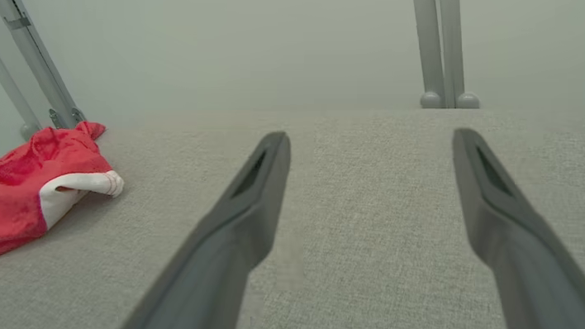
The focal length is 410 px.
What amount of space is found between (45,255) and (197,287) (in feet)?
1.200

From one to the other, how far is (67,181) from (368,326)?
0.284 metres

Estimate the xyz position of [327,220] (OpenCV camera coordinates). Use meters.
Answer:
(0.027, 0.041, 0.311)

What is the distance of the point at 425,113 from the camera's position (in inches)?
16.85

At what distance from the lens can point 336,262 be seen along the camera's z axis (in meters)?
0.276

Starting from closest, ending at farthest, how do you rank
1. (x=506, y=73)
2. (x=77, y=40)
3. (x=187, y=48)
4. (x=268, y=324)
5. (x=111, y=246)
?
(x=268, y=324), (x=111, y=246), (x=506, y=73), (x=187, y=48), (x=77, y=40)

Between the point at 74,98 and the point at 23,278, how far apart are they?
0.985 meters

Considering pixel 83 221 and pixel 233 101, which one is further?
pixel 233 101

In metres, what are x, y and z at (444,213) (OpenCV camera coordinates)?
(0.107, 0.035, 0.283)

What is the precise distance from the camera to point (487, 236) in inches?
3.20

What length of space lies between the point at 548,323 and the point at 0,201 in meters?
0.459

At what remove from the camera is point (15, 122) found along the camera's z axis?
1136 mm

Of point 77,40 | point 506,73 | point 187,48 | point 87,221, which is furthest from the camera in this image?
point 77,40

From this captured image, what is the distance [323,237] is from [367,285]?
54 mm

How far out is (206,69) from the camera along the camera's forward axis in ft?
3.130

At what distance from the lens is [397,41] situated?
0.714 metres

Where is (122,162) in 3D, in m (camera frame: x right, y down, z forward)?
(-0.190, -0.004, 0.500)

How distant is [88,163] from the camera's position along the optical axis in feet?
1.368

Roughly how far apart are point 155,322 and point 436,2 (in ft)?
2.288

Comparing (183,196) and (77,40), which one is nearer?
(183,196)

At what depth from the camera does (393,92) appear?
778 mm

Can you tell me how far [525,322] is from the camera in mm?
64

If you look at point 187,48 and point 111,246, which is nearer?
point 111,246
